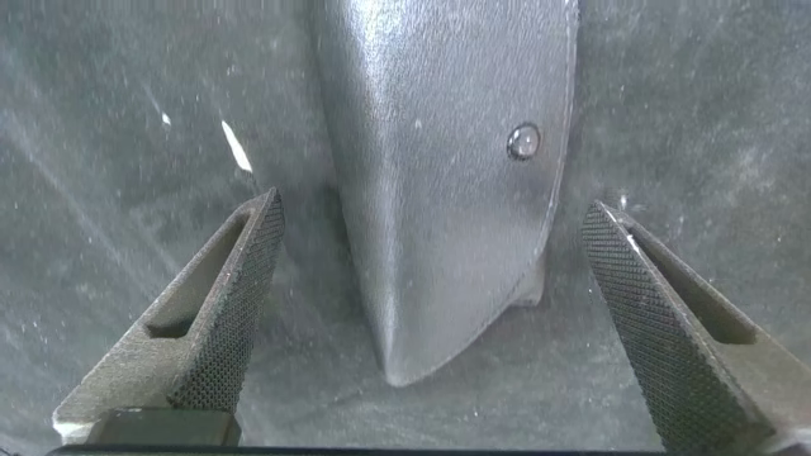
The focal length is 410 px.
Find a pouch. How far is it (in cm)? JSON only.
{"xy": [442, 151], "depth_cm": 10.6}
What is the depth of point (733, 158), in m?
0.144
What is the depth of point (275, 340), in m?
0.182
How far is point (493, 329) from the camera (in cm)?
18.6
